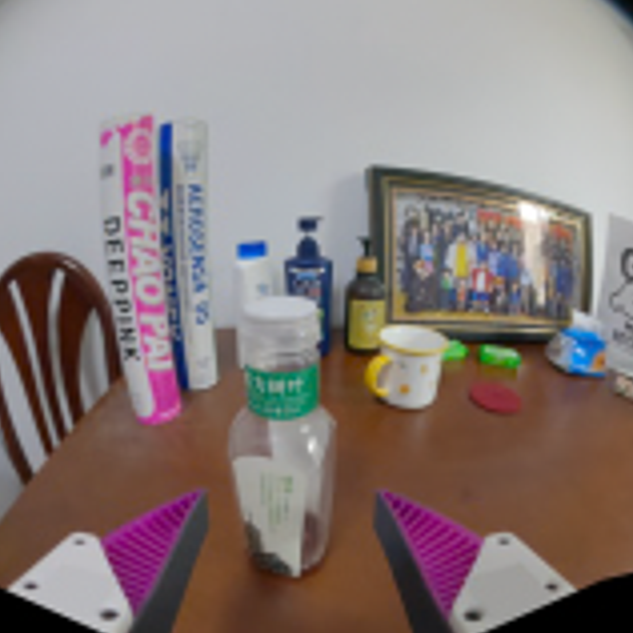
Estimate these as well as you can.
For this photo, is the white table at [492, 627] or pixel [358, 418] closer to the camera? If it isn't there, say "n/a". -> n/a
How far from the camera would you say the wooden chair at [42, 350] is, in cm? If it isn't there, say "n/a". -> 58.9cm, roughly.
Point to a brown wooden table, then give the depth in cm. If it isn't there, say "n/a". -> [546, 498], 26.9cm
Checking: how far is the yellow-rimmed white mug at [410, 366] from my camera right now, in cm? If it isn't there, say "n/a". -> Looks like 42.5cm.
